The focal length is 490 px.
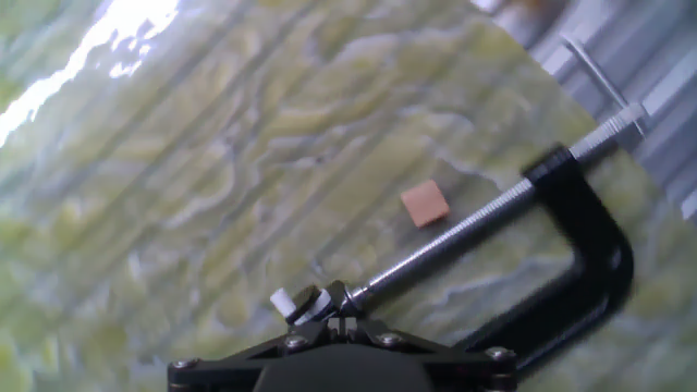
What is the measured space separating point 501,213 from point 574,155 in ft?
0.239

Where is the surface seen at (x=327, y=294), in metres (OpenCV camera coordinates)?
(-0.018, 0.077, 0.368)

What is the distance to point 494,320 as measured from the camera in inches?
16.11

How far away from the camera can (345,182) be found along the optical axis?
0.421 m

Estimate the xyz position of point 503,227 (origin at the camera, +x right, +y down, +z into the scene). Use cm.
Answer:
(12.7, 3.0, 41.2)

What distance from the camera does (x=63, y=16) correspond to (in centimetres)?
43.2

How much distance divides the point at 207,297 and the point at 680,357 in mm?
401

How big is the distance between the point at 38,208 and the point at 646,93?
0.528 m

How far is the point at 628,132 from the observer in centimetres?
40.6

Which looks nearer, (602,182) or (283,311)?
(283,311)

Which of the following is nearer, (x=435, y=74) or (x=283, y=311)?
(x=283, y=311)

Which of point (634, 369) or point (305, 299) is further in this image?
point (634, 369)

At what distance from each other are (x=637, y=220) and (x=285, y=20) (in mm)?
338

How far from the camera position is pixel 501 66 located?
0.411 m

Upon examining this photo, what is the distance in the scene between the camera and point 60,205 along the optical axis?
0.435 m

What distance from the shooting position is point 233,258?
42.7 centimetres

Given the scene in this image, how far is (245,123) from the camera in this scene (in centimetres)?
42.4

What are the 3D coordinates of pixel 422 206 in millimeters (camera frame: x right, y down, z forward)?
(56, 12, 390)

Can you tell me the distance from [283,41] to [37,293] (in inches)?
12.20

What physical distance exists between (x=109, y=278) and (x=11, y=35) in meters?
0.232

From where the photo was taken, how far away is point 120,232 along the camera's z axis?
432 mm
